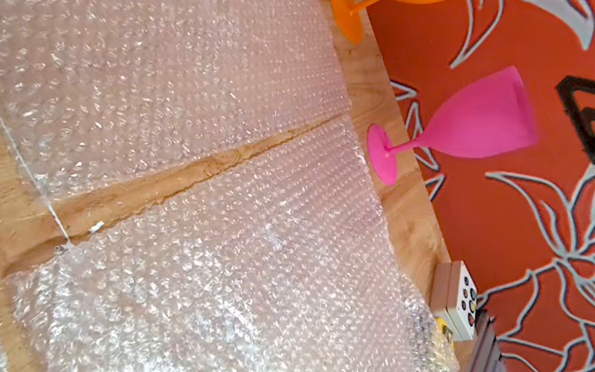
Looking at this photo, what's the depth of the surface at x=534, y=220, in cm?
Roughly 73.8cm from the viewpoint.
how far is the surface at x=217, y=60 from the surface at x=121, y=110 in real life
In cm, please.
Roughly 11.5cm in a straight line.
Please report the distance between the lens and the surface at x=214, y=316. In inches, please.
I'd estimate 12.3in.
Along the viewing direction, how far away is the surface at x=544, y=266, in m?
Roughly 0.746m from the viewpoint.
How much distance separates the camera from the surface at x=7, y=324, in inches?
8.2in or so.
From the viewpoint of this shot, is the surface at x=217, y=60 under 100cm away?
Yes
